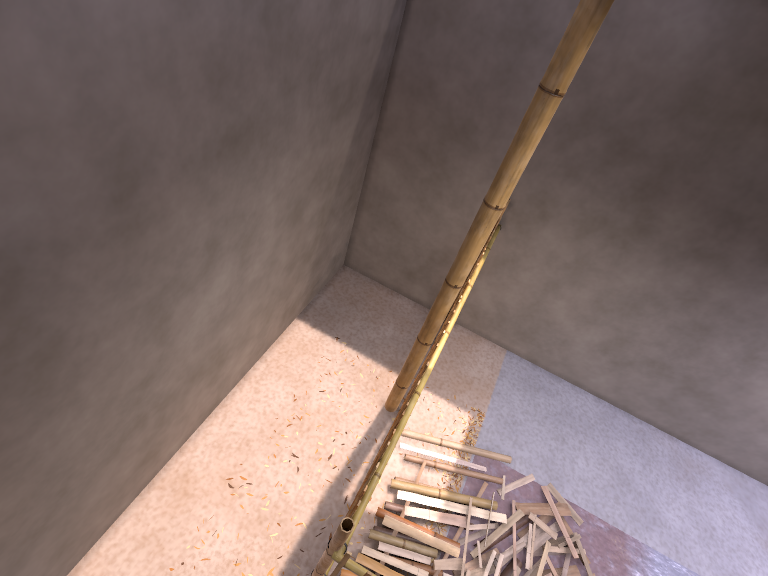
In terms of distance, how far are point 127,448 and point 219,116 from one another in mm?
1350

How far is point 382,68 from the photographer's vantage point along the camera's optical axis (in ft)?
7.50

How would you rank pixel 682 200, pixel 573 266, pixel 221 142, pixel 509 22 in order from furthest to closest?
pixel 573 266 → pixel 682 200 → pixel 509 22 → pixel 221 142

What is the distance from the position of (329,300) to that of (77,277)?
2.07 metres

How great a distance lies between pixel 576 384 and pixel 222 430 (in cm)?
238.1

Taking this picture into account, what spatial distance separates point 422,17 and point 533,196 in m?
1.09

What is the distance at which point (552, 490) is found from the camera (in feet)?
8.39

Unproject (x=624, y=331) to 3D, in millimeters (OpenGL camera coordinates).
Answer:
(1493, -270, -2729)

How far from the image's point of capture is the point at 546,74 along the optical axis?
4.190 feet

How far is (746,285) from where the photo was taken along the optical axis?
7.437ft

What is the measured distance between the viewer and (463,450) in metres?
2.59

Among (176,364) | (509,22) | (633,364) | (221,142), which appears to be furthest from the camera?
(633,364)

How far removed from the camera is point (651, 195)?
2207mm

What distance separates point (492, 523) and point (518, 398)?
870mm

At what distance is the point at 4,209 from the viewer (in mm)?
877

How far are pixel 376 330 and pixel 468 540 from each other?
1377 millimetres

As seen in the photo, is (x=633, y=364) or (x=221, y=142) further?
(x=633, y=364)

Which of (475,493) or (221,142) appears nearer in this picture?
(221,142)

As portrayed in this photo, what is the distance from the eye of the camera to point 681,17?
5.813ft

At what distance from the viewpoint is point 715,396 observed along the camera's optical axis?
8.944ft

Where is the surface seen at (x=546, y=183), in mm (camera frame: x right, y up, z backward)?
(885, 569, -2395)

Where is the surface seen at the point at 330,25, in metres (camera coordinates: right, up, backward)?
(-0.200, 0.980, -1.641)

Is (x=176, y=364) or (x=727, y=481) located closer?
(x=176, y=364)
